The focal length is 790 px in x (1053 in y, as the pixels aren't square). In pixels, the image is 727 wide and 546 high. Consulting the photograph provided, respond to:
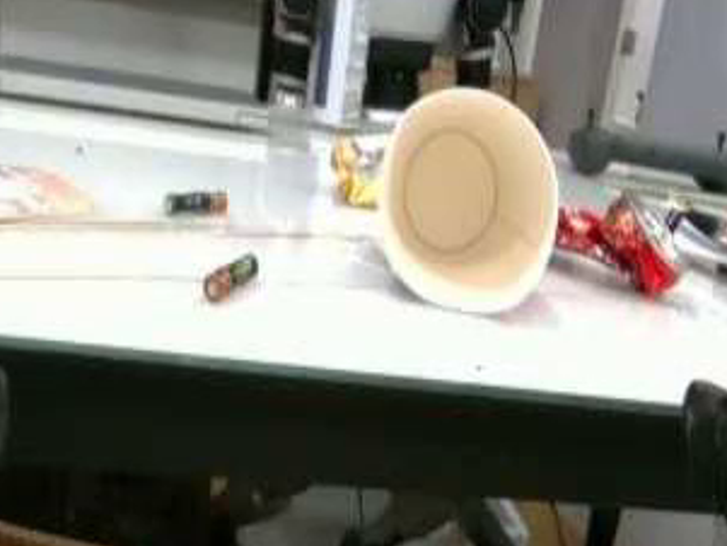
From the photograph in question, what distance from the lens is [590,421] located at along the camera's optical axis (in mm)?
353

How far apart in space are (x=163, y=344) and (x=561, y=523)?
195.2 centimetres

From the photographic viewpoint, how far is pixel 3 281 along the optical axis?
32.7cm

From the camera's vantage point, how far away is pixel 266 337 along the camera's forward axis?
332mm

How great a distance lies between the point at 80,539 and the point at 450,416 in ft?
2.767

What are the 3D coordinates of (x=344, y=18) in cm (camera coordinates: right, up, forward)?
(-2.6, 20.9, 89.6)

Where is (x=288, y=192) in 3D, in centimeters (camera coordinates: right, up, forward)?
(-5.8, 4.4, 58.8)

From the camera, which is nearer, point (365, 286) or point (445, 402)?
point (445, 402)

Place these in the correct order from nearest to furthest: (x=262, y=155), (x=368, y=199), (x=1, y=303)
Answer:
1. (x=1, y=303)
2. (x=368, y=199)
3. (x=262, y=155)

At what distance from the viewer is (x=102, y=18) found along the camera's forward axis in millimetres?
2541

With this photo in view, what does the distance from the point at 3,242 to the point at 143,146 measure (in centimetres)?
27.6

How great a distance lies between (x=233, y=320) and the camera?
343mm

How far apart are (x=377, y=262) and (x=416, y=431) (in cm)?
14.0

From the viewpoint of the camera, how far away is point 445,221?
0.428 metres

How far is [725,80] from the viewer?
1.697 m

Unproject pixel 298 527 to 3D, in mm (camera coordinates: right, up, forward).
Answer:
(-138, -397, 1596)

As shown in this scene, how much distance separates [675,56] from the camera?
182.9cm

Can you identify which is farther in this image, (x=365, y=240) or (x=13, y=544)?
(x=13, y=544)

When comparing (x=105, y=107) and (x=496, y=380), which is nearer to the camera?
(x=496, y=380)

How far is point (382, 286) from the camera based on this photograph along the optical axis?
42.9 centimetres

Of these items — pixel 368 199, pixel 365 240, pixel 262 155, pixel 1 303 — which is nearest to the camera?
pixel 1 303

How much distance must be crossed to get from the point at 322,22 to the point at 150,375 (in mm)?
659

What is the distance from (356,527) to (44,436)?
129.1cm
